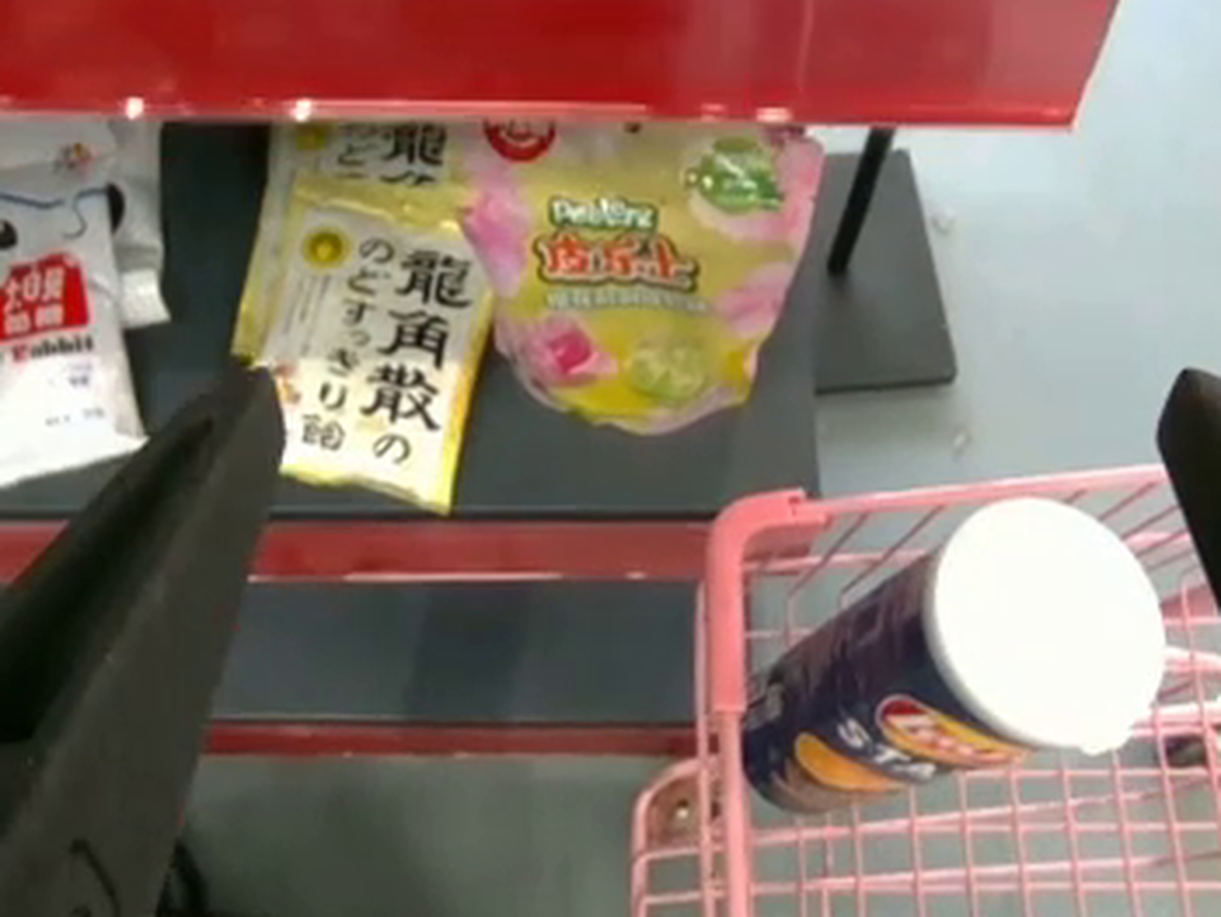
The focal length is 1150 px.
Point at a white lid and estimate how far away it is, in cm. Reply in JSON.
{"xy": [1044, 629], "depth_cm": 30.5}
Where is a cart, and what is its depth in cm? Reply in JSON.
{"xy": [1069, 901], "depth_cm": 102.3}
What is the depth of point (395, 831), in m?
1.057
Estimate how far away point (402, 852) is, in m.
1.052
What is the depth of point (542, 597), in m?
1.010
